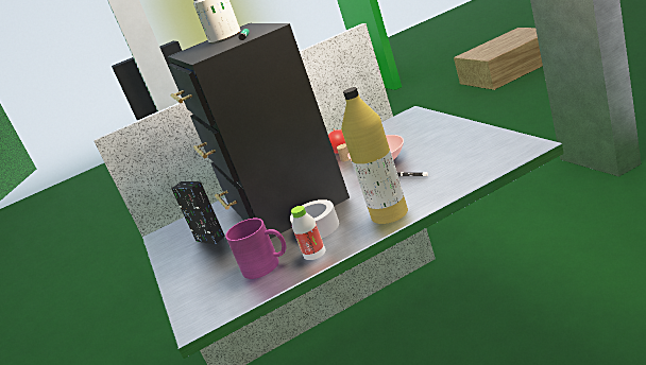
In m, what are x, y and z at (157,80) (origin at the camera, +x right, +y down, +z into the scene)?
(-0.823, -0.510, 2.809)

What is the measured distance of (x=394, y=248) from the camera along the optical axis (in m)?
2.324

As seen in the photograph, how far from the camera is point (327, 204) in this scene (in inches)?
54.32

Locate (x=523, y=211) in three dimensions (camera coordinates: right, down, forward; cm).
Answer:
(85.8, 12.5, 253.0)

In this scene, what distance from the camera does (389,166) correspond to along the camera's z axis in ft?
4.151

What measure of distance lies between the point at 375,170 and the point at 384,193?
6.0 centimetres

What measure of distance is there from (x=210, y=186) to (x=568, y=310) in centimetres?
125.0

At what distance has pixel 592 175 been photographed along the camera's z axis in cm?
261.5

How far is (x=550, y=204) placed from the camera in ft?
8.252

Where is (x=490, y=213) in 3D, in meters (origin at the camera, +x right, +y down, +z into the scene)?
(0.738, 0.138, 2.595)

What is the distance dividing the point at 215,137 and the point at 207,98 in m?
0.101

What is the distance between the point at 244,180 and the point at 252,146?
0.083 m

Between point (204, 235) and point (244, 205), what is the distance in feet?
0.587

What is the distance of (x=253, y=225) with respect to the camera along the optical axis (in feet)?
4.314

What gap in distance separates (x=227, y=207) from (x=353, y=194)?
0.325 meters

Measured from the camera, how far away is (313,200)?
1.442 metres

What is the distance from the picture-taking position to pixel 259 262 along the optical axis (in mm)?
1259

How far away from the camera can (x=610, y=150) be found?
2.508 meters
